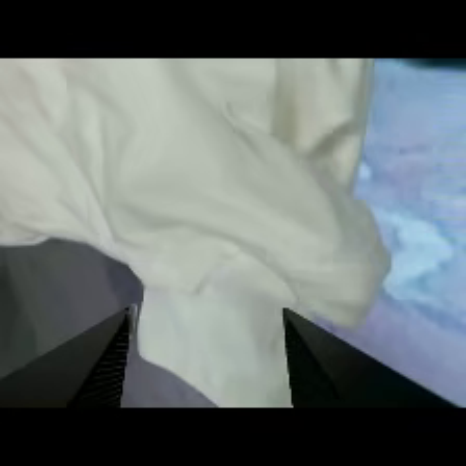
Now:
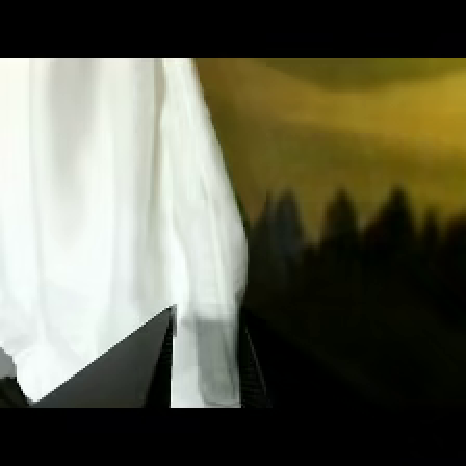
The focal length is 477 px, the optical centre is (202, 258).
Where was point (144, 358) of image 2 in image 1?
on the gripper
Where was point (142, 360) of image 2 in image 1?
on the gripper
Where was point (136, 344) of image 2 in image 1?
on the gripper
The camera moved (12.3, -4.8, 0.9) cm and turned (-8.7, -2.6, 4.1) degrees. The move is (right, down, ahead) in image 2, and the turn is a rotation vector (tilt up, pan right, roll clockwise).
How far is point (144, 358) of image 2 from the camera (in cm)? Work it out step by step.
In image 1: it moves with the camera, so can't triangulate
Estimated depth ≈ 14.6 cm
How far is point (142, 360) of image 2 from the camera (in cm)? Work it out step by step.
In image 1: it moves with the camera, so can't triangulate
Estimated depth ≈ 14.4 cm
